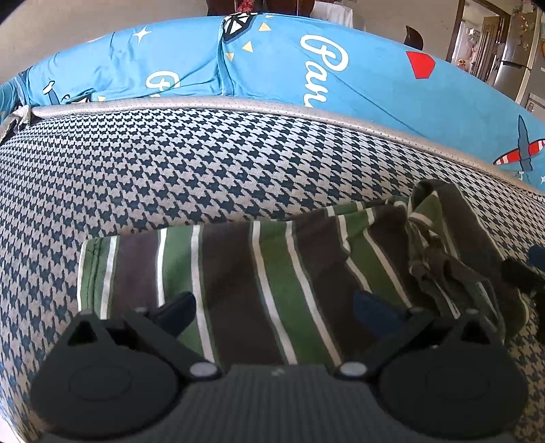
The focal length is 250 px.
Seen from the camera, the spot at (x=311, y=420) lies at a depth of 41 mm.
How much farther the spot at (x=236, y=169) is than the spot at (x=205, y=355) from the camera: 134 mm.
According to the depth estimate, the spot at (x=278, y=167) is 282 mm from the camera.
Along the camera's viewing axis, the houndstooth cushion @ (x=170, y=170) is 267 mm out.
